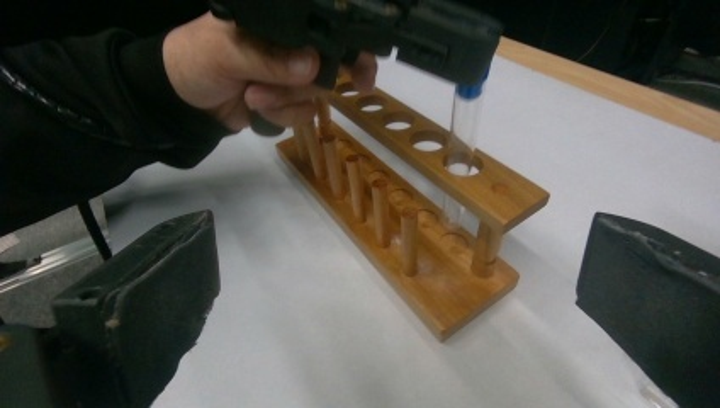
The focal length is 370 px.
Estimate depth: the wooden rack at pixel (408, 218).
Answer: roughly 20.5 centimeters
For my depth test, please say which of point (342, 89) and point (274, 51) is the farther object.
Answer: point (342, 89)
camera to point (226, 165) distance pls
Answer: roughly 37.2 centimeters
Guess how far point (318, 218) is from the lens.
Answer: roughly 30.8 centimeters
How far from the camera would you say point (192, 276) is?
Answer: roughly 7.7 centimeters
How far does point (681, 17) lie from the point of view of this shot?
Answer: roughly 130.3 centimeters
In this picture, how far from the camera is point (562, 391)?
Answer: roughly 20.0 centimeters
